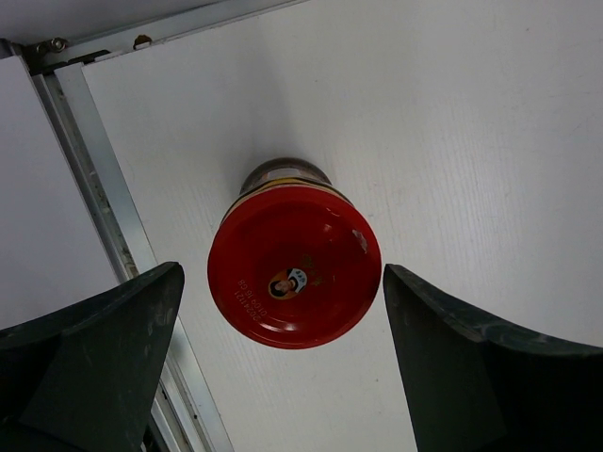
Question: How do the surface at column 548, row 337 and the metal rail at pixel column 104, row 188 compare, which is closer to the camera?
Answer: the surface at column 548, row 337

Question: What is the distance between the camera and the surface at column 591, row 116?
Answer: 25.8 cm

Question: Does the camera see the surface at column 317, row 90 at a greater distance than the surface at column 170, row 383?
Answer: no

Question: whats closer to the camera the surface at column 261, row 348 or the surface at column 315, row 29
Answer: the surface at column 315, row 29

Question: i need the depth for the surface at column 520, row 150
Answer: 26.3 cm

Question: Please give distance of the surface at column 170, row 383 from the metal rail at pixel column 104, row 188.
Answer: 17.1 cm

